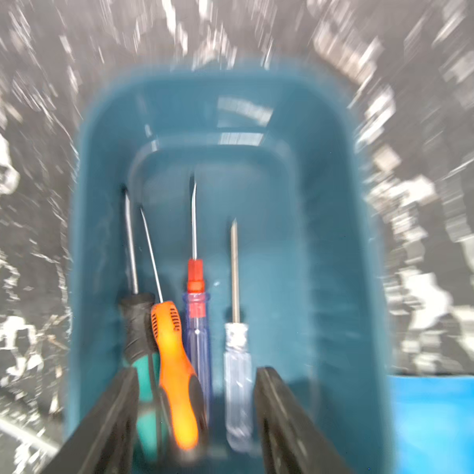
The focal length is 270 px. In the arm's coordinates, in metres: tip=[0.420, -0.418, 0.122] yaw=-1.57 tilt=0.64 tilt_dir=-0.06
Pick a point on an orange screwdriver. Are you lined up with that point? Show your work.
Orange screwdriver: pixel (176, 369)
Where the gripper would land if it went straight down: (192, 333)
Offset right in the picture ≈ -0.010 m
Offset up in the picture ≈ -0.018 m
Picture right, in the arm's axes = (cos(yaw), sin(yaw)) = (cos(-1.57), sin(-1.57)) = (0.001, -1.000)
Picture up, in the arm's axes = (-sin(yaw), cos(yaw)) = (1.000, 0.001)
Move = offset right × picture right + offset up × picture up = -0.010 × (0.001, -1.000) + (-0.018) × (1.000, 0.001) = (-0.018, 0.010) m
Target = tip + move = (0.420, -0.418) + (-0.018, 0.010) = (0.402, -0.408) m
Distance to move = √((-0.018)² + 0.010²) = 0.021 m
Lined up (within 0.02 m)? 0.021 ≥ 0.02, so no
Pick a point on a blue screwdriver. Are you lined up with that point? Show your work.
Blue screwdriver: pixel (198, 341)
Where the gripper would land if it went straight down: (192, 333)
Offset right in the picture ≈ 0.004 m
Offset up in the picture ≈ -0.005 m
Picture right, in the arm's axes = (cos(yaw), sin(yaw)) = (cos(-1.57), sin(-1.57)) = (0.001, -1.000)
Picture up, in the arm's axes = (-sin(yaw), cos(yaw)) = (1.000, 0.001)
Move = offset right × picture right + offset up × picture up = 0.004 × (0.001, -1.000) + (-0.005) × (1.000, 0.001) = (-0.005, -0.004) m
Target = tip + move = (0.420, -0.418) + (-0.005, -0.004) = (0.415, -0.422) m
Distance to move = √((-0.005)² + (-0.004)²) = 0.006 m
Lined up (within 0.02 m)? 0.006 < 0.02, so yes
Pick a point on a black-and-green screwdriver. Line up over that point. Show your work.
Black-and-green screwdriver: pixel (136, 328)
Where the gripper would land if it went straight down: (192, 333)
Offset right in the picture ≈ -0.037 m
Offset up in the picture ≈ 0.005 m
Picture right, in the arm's axes = (cos(yaw), sin(yaw)) = (cos(-1.57), sin(-1.57)) = (0.001, -1.000)
Picture up, in the arm's axes = (-sin(yaw), cos(yaw)) = (1.000, 0.001)
Move = offset right × picture right + offset up × picture up = -0.037 × (0.001, -1.000) + 0.005 × (1.000, 0.001) = (0.005, 0.037) m
Target = tip + move = (0.420, -0.418) + (0.005, 0.037) = (0.425, -0.381) m
Distance to move = √(0.005² + 0.037²) = 0.037 m
Lined up before moving (within 0.02 m)? 0.037 ≥ 0.02, so no
